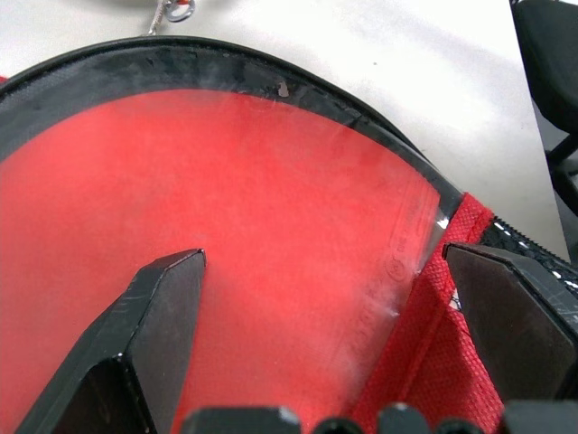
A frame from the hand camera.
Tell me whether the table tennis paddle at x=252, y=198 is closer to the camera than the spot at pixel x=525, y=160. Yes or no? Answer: yes
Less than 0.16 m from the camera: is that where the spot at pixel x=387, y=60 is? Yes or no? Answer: no
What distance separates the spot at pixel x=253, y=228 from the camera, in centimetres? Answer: The spot at pixel x=253, y=228 sits about 11.5 cm away.
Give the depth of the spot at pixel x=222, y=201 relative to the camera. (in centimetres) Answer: Looks like 11.8 cm.
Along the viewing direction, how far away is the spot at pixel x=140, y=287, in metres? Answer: It's roughly 0.073 m from the lens.
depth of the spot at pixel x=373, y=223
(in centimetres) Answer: About 12.0 cm from the camera.
